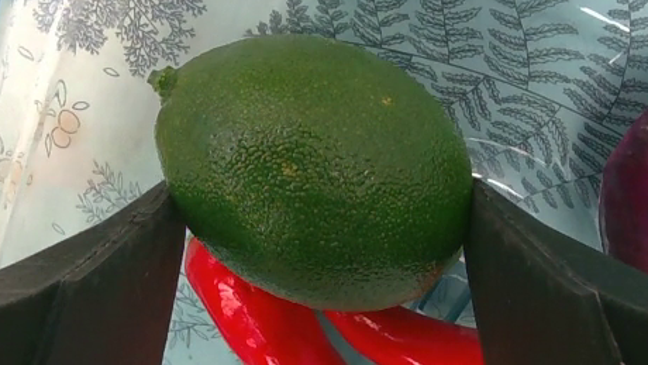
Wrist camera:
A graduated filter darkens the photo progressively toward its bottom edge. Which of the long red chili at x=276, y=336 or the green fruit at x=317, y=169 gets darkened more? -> the long red chili
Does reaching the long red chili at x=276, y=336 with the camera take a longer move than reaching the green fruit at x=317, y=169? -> yes
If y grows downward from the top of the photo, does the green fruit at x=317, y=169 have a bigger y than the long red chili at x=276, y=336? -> no
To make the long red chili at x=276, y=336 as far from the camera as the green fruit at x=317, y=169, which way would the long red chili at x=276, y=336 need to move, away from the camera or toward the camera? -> toward the camera
